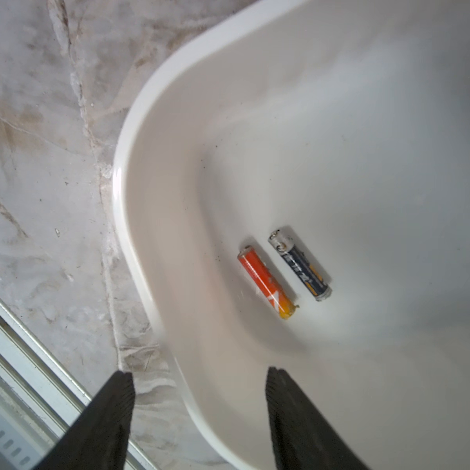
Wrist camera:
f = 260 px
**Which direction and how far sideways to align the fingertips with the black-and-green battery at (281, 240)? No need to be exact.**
4 cm right

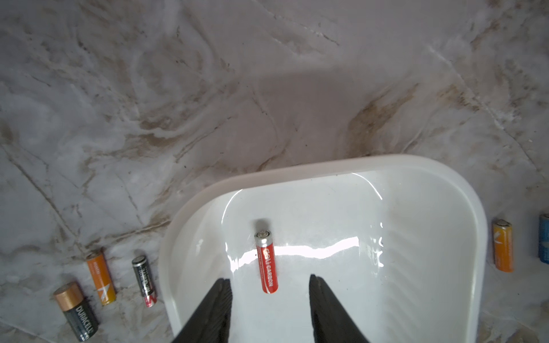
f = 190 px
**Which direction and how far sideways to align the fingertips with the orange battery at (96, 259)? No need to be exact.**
14 cm left

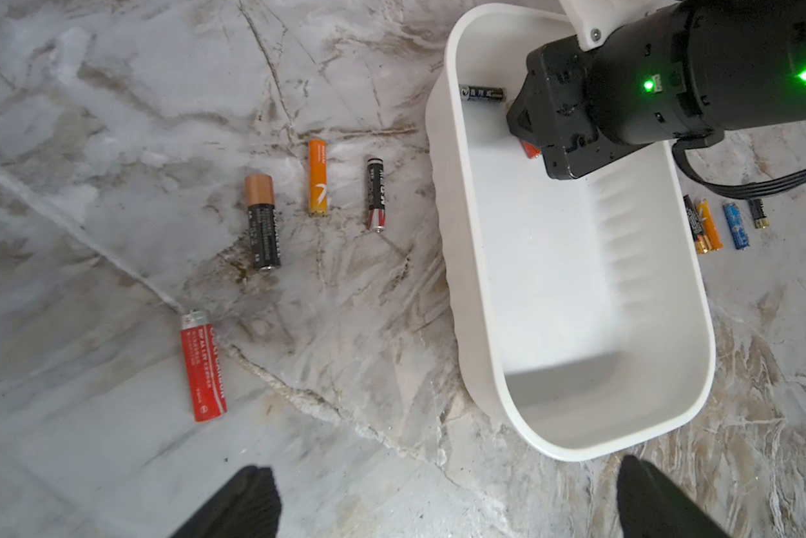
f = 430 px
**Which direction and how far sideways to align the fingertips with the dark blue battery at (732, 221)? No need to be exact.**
27 cm right

